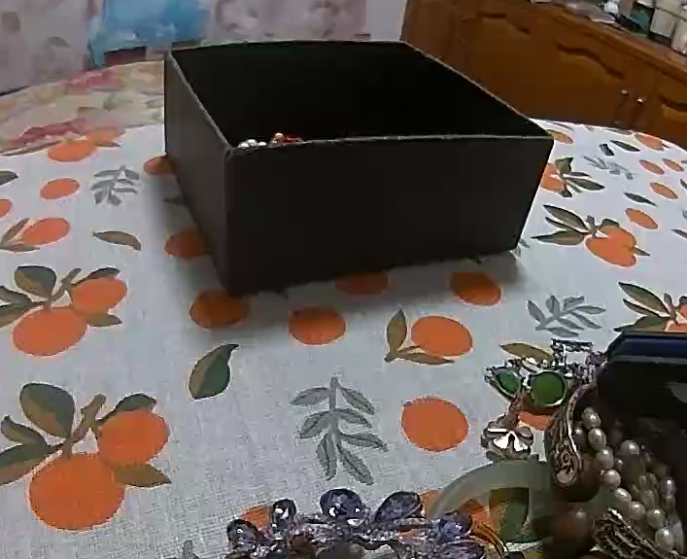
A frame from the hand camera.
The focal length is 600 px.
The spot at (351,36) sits 84 inches from the camera.
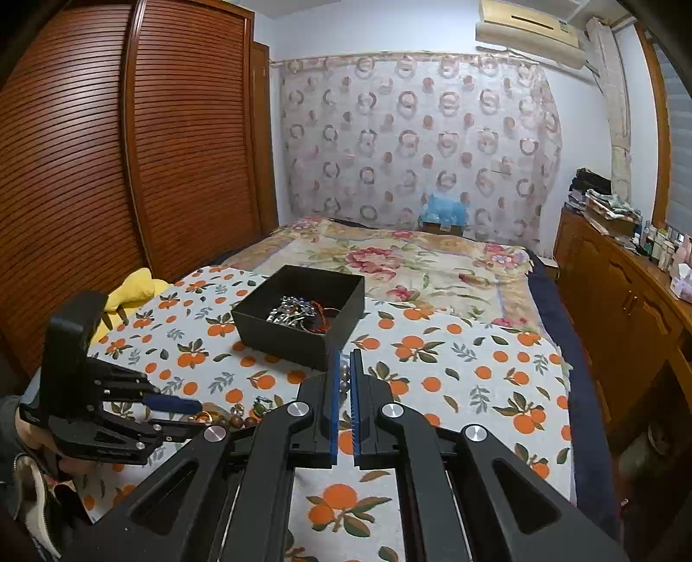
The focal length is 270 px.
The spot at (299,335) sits 11 inches from the camera.
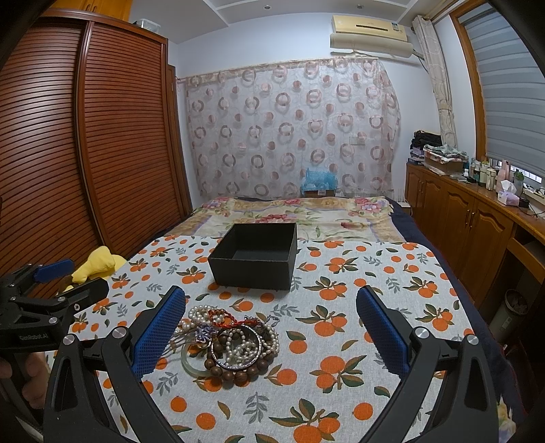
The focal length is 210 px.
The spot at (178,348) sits 9 inches from the camera.
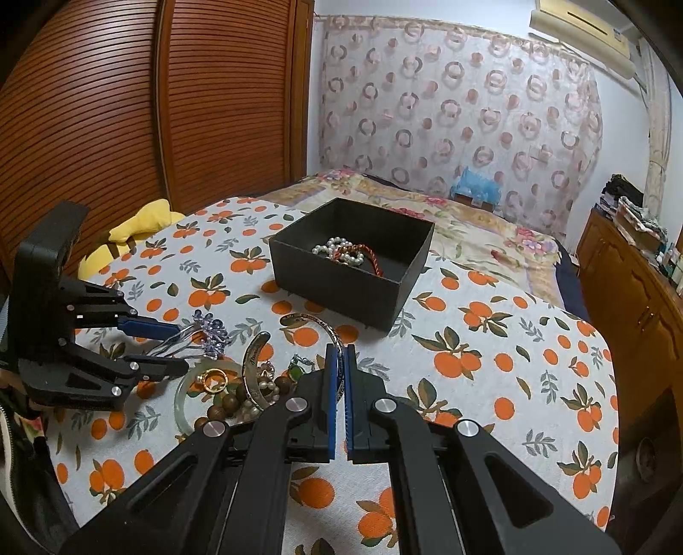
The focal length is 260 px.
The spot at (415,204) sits 49 inches from the camera.
